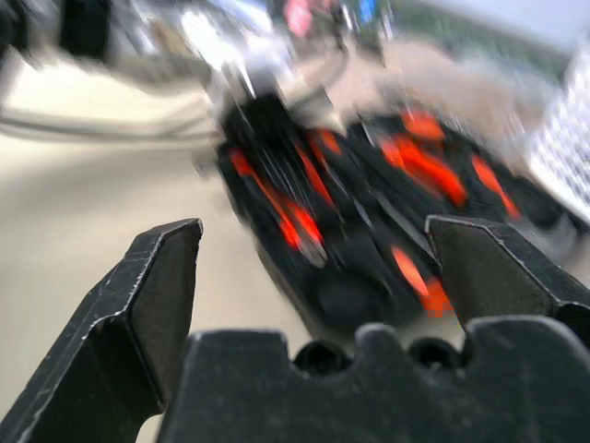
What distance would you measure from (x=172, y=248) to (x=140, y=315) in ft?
0.07

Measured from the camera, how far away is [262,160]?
278 millimetres

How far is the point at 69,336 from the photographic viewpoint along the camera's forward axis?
0.183 ft

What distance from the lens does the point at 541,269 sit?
65 mm

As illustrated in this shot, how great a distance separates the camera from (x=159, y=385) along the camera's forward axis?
0.07 metres

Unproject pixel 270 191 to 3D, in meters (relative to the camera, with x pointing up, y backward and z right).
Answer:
(0.021, -0.271, -0.015)

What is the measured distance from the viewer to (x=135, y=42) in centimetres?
26.5

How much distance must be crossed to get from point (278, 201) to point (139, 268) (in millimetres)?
202

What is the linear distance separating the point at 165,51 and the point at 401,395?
291 millimetres

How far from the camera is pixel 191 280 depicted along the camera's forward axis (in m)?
0.09

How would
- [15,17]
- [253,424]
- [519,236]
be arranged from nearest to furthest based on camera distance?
[253,424] → [519,236] → [15,17]

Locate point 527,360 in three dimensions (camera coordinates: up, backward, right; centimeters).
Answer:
(-1.9, -4.8, 3.2)

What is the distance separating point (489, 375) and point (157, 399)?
5.6cm

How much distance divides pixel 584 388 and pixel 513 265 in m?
0.03

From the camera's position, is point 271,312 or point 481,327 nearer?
point 481,327

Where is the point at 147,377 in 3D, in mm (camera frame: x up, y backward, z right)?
(-29, -65, -26)

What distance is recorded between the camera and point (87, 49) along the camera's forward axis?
25.9 centimetres

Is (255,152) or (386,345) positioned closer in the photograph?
(386,345)

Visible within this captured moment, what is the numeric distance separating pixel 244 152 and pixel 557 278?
245mm

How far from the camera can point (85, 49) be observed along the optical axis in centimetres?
25.9

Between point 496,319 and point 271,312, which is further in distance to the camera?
point 271,312

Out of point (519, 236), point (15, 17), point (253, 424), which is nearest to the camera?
point (253, 424)

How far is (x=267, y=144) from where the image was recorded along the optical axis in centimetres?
27.7
